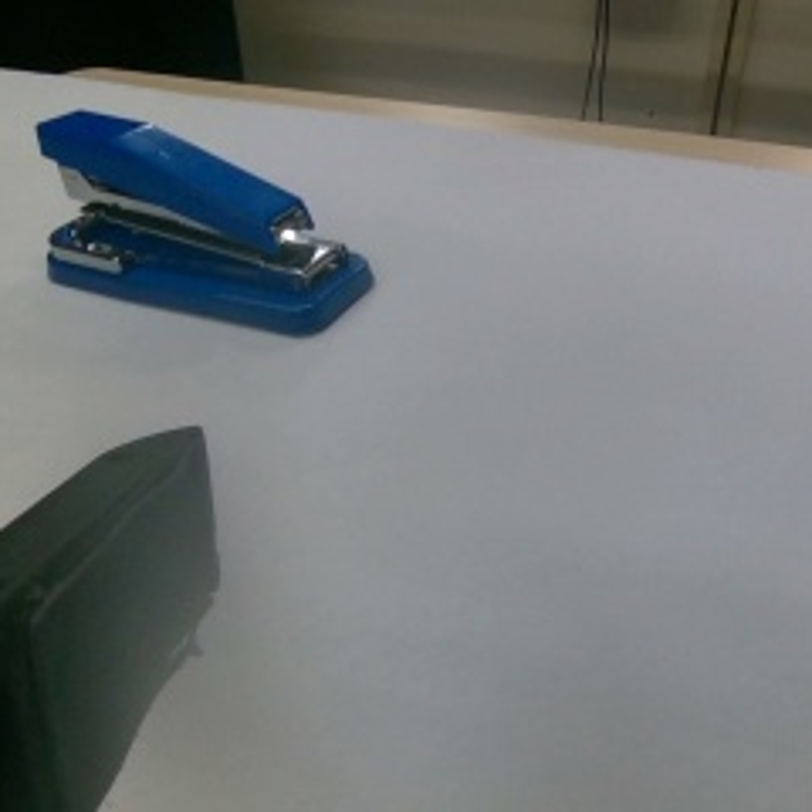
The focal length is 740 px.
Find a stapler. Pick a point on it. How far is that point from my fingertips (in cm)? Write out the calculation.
Where the fingertips would meet: at (544, 447), depth ≈ 11.2 cm
Stapler: at (191, 238), depth ≈ 27.4 cm
Forward = object depth - fingertip depth = 27.4 - 11.2 = 16.2 cm
Right of the fingertips ≈ -11.9 cm
Down from the fingertips ≈ -6.9 cm
Total distance = sqrt(forward^2 + right^2 + down^2) = sqrt(16.2^2 + (-11.9)^2 + (-6.9)^2) = 21.3 cm
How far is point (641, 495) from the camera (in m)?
0.20
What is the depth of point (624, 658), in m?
0.16
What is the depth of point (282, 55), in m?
1.62
